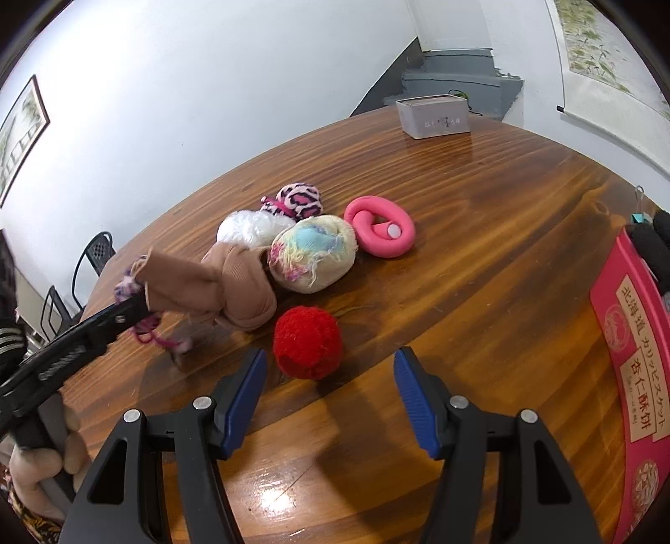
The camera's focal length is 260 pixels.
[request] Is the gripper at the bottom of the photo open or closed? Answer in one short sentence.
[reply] The gripper is open.
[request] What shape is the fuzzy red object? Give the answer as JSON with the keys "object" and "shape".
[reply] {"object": "fuzzy red object", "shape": "round ball"}
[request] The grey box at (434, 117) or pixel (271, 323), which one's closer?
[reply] pixel (271, 323)
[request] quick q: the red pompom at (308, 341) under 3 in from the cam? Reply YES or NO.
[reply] NO
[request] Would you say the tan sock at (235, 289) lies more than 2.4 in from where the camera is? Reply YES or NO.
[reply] YES
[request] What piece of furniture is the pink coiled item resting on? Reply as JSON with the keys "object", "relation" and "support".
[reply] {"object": "pink coiled item", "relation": "on", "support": "wooden table"}
